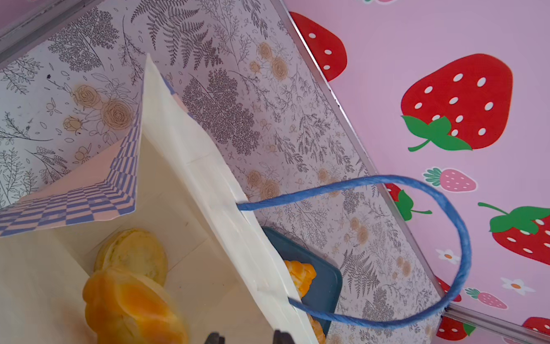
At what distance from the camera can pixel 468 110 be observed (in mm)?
492

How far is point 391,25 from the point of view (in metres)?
0.474

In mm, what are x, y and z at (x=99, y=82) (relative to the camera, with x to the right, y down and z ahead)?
(-236, -112, 359)

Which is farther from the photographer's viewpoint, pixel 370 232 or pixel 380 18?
pixel 370 232

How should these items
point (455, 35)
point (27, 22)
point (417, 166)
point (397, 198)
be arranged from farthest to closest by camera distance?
point (397, 198), point (417, 166), point (455, 35), point (27, 22)

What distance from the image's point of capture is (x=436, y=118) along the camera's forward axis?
53.3 centimetres

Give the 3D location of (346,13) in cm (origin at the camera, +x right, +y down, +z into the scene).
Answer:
(12.1, -25.4, 50.3)

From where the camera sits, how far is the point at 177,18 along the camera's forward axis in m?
0.422

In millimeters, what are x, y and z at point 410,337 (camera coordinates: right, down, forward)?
(354, 409, 743)

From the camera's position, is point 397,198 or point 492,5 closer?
point 492,5

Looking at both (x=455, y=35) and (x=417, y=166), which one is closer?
(x=455, y=35)

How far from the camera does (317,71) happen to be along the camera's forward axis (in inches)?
23.05

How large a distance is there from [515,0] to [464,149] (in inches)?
9.30

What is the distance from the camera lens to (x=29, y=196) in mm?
307

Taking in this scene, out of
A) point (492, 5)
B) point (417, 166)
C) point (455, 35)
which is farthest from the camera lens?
point (417, 166)

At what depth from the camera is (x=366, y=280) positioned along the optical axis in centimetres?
65.3

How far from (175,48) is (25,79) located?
0.193 meters

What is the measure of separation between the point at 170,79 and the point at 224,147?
0.415 ft

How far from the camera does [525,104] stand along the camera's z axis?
1.448 ft

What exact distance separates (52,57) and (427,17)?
0.519 meters

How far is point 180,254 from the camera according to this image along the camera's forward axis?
16.05 inches

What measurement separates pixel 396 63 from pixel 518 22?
156 mm

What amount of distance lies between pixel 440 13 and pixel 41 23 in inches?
21.16
